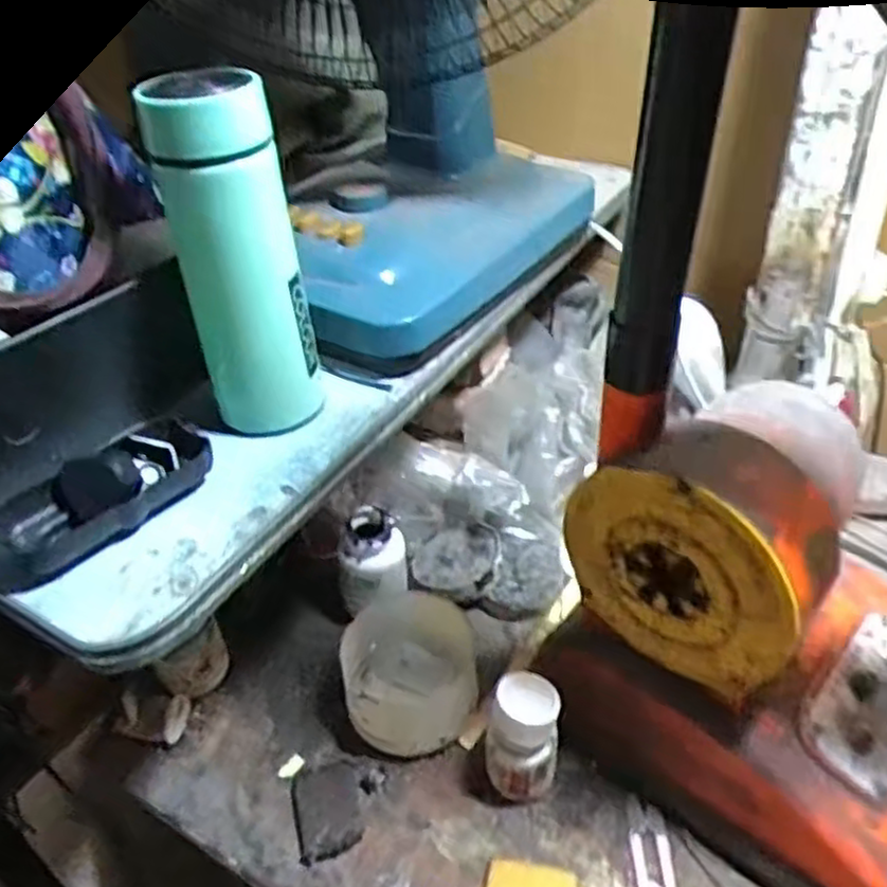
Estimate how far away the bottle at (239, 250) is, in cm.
44.0
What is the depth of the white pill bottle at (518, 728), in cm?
48.0
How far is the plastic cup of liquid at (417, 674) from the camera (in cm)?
53.7
